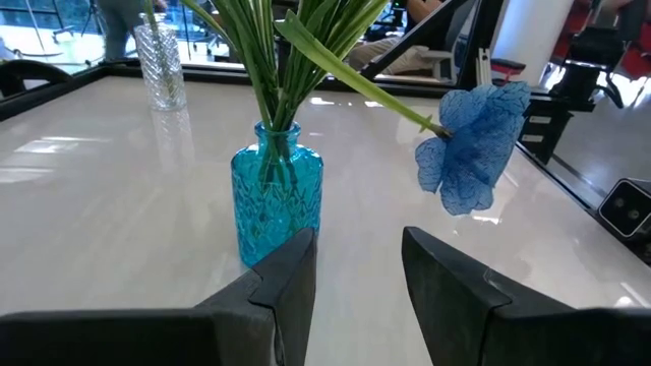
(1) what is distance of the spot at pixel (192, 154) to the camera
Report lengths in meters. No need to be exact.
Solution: about 0.41 meters
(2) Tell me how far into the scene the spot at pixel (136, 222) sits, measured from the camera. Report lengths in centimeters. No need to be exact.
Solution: about 29 centimeters
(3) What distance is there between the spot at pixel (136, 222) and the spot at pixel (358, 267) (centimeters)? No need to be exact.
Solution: about 20 centimeters
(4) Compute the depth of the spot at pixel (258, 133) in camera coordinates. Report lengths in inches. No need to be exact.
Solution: about 9 inches
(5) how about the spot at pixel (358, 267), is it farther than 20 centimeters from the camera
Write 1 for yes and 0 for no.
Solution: 1
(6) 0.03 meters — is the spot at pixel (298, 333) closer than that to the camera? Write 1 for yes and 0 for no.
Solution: 0
